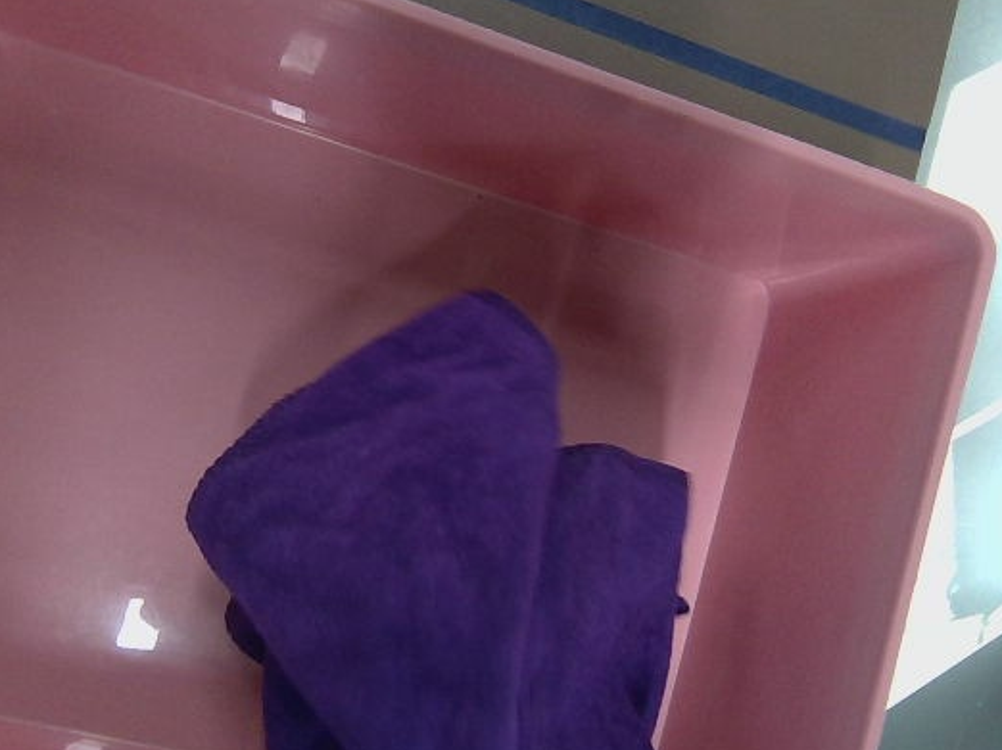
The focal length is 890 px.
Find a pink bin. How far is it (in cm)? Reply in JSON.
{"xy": [156, 171], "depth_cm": 30.4}
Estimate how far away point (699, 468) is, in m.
0.343
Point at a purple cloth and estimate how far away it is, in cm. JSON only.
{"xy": [455, 584], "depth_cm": 27.4}
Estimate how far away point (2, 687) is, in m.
0.295
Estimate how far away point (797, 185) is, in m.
0.255
